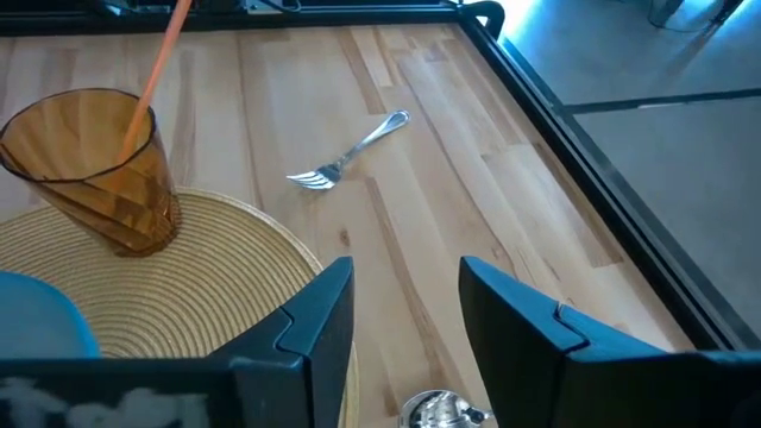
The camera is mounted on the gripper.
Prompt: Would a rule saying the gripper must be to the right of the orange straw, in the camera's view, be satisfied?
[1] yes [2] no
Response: 1

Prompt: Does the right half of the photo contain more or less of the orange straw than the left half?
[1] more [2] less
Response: 2

